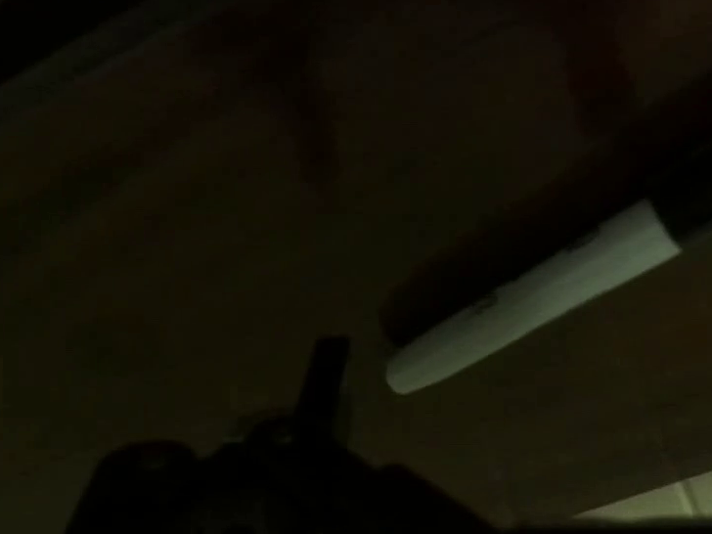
The depth of the spot at (176,14) is 13.1 centimeters.
The straight-line distance between the spot at (471,259) and the spot at (176,14) is 9.1 centimeters.
The picture puts the spot at (589,483) at a depth of 28.4 centimeters.
When the spot at (634,80) and the spot at (404,450) are compared by distance to the camera, the closer is the spot at (634,80).
